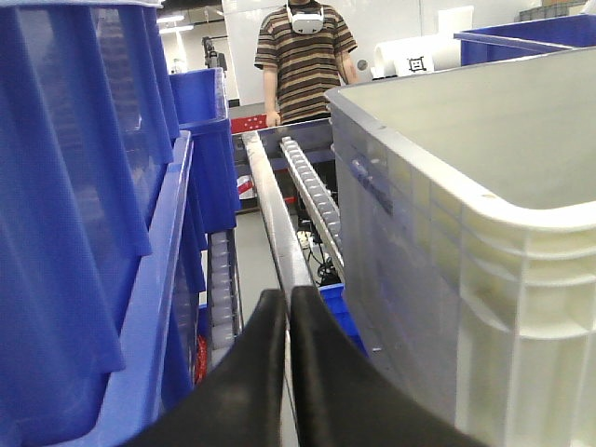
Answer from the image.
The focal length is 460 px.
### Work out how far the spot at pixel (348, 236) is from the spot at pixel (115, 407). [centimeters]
27.4 centimeters

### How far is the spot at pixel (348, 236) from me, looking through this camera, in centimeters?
43.0 centimeters

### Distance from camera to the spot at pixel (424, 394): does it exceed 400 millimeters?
no

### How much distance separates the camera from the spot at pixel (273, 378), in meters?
0.077 meters

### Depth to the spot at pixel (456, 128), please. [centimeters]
45.1 centimeters

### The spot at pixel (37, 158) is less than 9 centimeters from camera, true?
no

